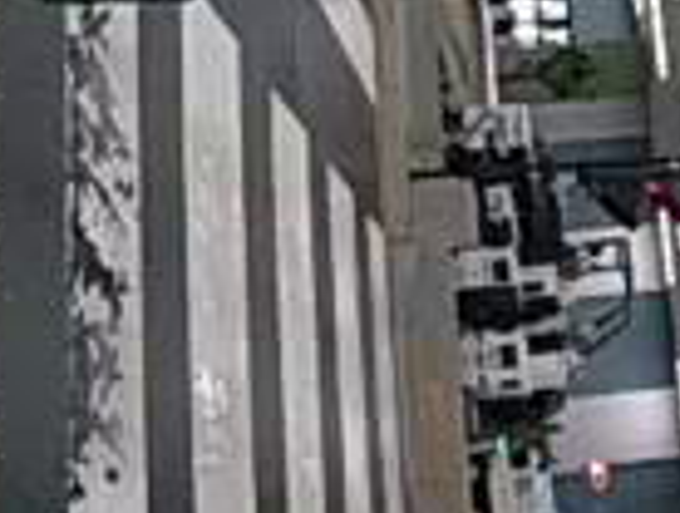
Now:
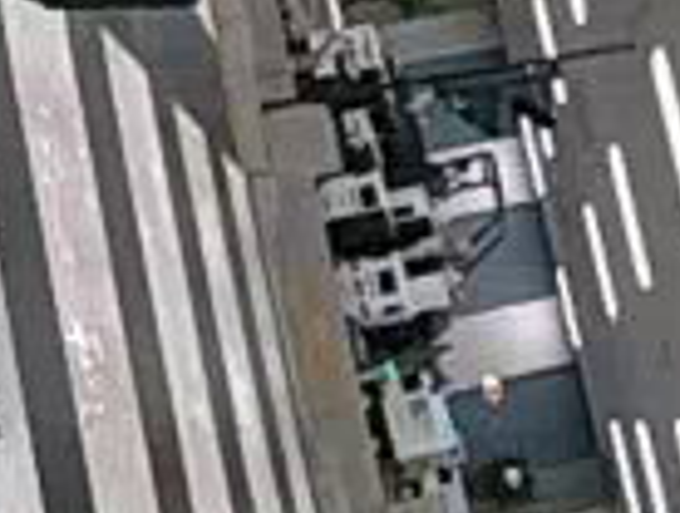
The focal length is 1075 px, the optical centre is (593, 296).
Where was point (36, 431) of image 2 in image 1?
[153, 477]
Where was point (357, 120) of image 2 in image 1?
[499, 196]
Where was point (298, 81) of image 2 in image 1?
[447, 153]
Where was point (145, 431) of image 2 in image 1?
[256, 484]
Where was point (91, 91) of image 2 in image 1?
[253, 149]
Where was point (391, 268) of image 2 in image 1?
[514, 343]
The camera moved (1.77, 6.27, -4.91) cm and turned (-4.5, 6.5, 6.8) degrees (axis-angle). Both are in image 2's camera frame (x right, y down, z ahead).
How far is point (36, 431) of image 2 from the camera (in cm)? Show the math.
Same point in image 1: (153, 477)
Lens distortion: small
With the camera's turn undone = (153, 477) rotated by (4.5, -6.5, -6.8) degrees = (31, 459)
Parallax in y = 459 − 431 = 28 px
Pixels from centre = 459 − 296 = 163 px
Depth = (focal length × move down − pixels from centre × move ahead) ÷ parallax = (1075 × 6.27 − 163 × (-4.91)) ÷ 28 = (6740.25 − (-800.33)) ÷ 28 = 7540.58 ÷ 28 = 269.3 cm
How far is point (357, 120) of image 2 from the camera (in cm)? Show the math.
Same point in image 1: (499, 196)
Lens distortion: small
With the camera's turn undone = (499, 196) rotated by (4.5, -6.5, -6.8) degrees = (356, 127)
Parallax in y = 127 − 120 = 7 px, too small to triangulate
Estimated depth ≈ 933.9 cm
